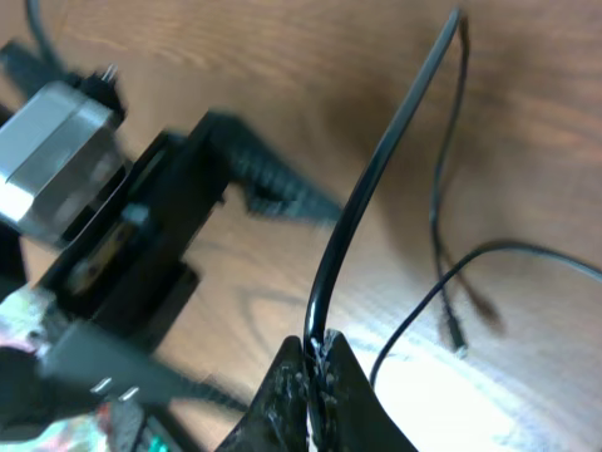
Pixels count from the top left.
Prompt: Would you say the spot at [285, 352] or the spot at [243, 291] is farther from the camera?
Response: The spot at [243, 291]

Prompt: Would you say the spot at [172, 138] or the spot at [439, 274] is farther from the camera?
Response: The spot at [439, 274]

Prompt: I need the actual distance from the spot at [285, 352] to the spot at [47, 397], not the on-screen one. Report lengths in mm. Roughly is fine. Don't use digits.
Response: Four hundred sixty millimetres

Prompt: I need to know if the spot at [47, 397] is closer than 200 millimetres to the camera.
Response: No

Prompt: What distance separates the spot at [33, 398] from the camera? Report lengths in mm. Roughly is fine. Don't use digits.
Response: Four hundred thirteen millimetres

